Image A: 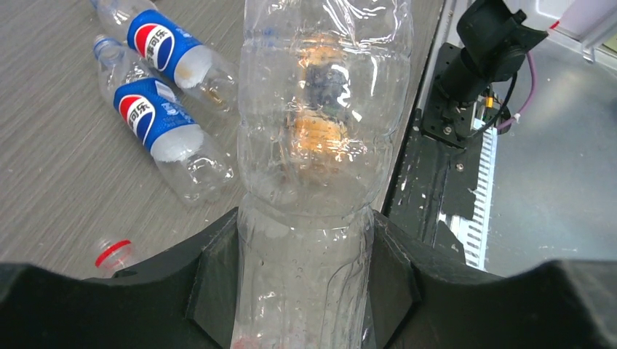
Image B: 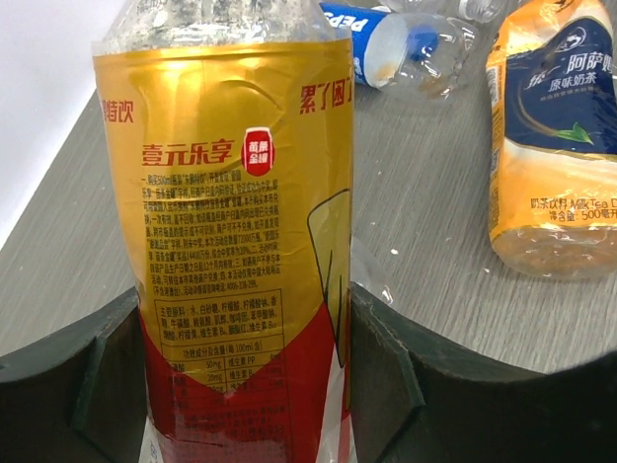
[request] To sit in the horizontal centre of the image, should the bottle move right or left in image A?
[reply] right
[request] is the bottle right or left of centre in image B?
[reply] right
